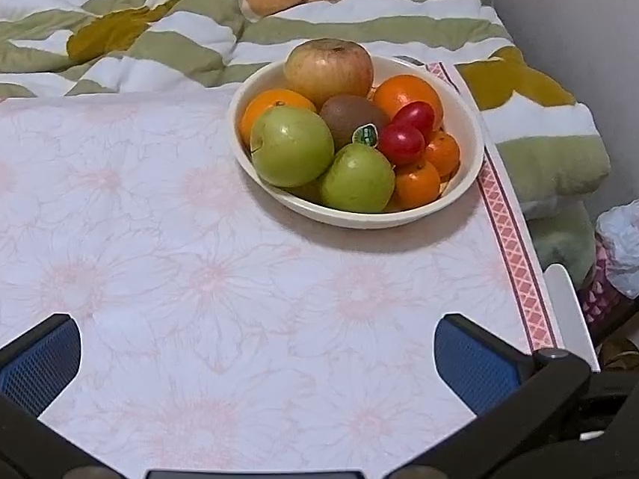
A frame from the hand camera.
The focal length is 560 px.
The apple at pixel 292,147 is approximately 54 mm in width.
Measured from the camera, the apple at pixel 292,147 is 358 mm away.
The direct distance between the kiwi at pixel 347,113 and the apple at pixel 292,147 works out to 63 mm.
